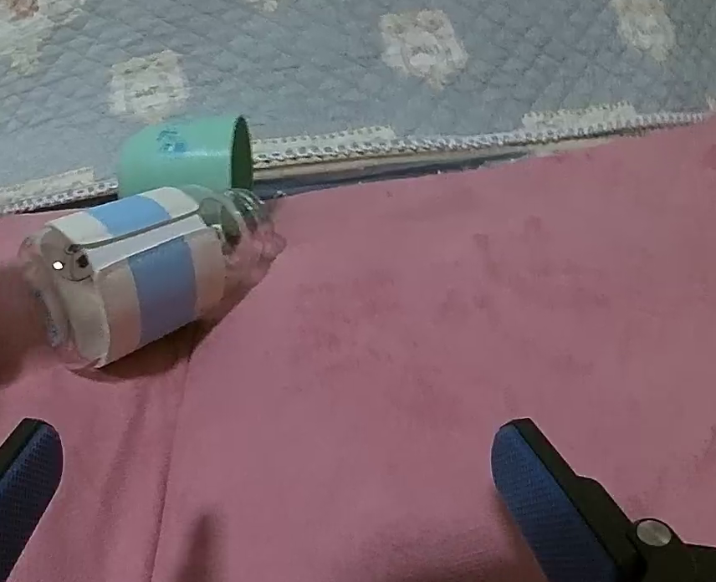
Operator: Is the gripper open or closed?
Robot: The gripper is open, with its two fingers well apart.
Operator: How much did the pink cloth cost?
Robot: Can't tell from the photo.
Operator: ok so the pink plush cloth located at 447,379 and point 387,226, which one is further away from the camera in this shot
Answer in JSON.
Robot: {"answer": "point 387,226"}
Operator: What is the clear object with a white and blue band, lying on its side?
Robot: It looks like a clear plastic bottle.
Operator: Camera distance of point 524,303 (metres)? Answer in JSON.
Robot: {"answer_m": 0.244}
